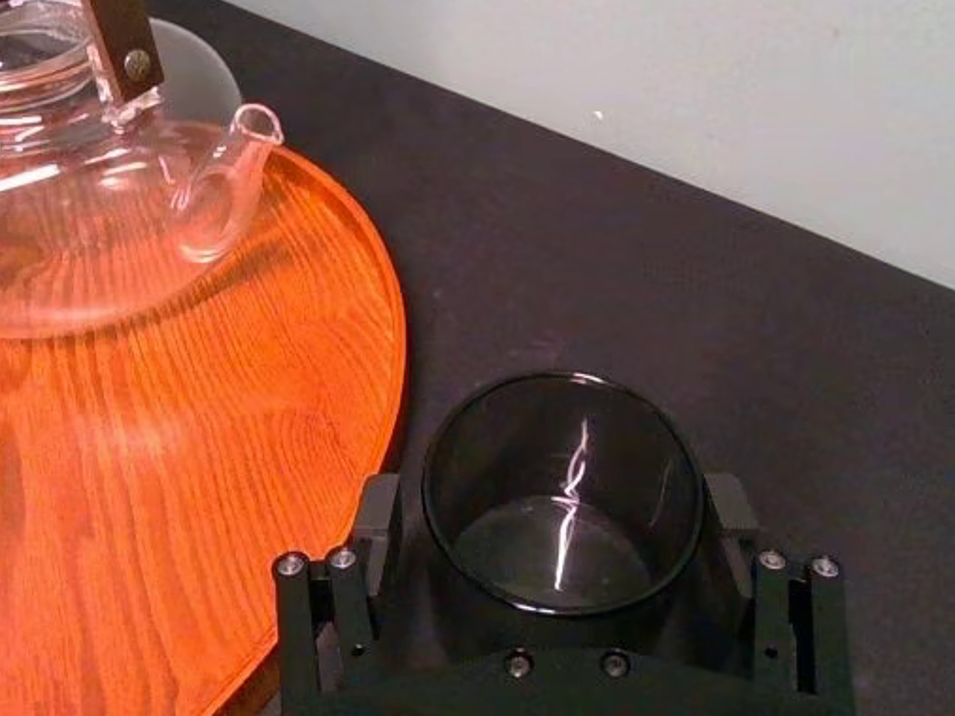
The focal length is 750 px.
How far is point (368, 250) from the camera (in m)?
0.31
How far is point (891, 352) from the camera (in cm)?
28.8
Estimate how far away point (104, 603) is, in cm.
19.9
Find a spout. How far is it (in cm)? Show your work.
Pixel: (216, 204)
Edges: (201, 164), (258, 204)
Size in the image = √((258 − 201)² + (204 − 164)²) = 70 px
Actual size ≈ 2.4 cm
Distance from the camera = focal length × actual size / size in the image = 750 × 2.4 / 70 = 25.7 cm
